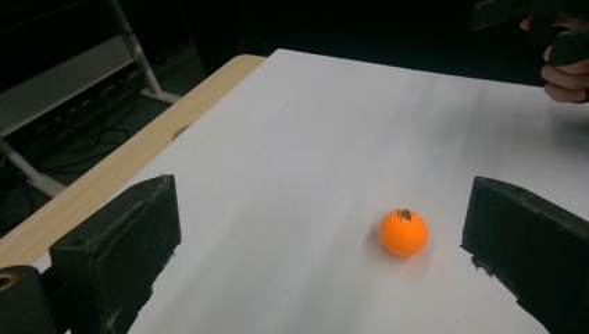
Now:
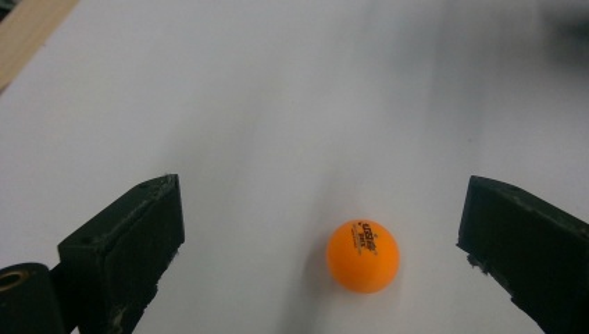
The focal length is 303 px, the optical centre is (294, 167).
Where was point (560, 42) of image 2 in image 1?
[564, 132]
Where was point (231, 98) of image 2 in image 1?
[323, 144]
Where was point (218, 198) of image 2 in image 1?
[309, 197]
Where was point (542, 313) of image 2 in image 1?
on the gripper
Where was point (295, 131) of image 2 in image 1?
[363, 166]
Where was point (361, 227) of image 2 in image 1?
[403, 210]
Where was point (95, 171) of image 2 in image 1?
[234, 174]
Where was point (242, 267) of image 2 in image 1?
[320, 238]
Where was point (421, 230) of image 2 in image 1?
[448, 233]
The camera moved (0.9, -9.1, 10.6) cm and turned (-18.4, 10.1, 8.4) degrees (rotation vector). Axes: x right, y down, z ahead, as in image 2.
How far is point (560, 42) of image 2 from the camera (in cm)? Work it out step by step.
In image 1: (564, 132)
Lens distortion: small
With the camera's turn undone = (564, 132) rotated by (18.4, -10.1, -8.4) degrees = (488, 2)
Parallax in x = 488 - 560 = -72 px
Pixels from centre = 488 - 294 = 194 px
Depth = (focal length × move right - pixels from centre × move ahead) / parallax = (303 × 0.9 - 194 × 10.6) / (-72) = (272.7 - 2056.4) / (-72) = -1783.7 / (-72) = 24.8 cm
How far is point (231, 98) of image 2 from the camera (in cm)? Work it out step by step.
In image 1: (323, 144)
Lens distortion: small
With the camera's turn undone = (323, 144) rotated by (18.4, -10.1, -8.4) degrees = (258, 40)
Parallax in y = 40 - 98 = -58 px
Pixels from centre = 40 - 167 = -127 px
Depth = (focal length × move down - pixels from centre × move ahead) / parallax = (303 × (-9.1) - (-127) × 10.6) / (-58) = (-2757.3 - (-1346.2)) / (-58) = -1411.1 / (-58) = 24.3 cm
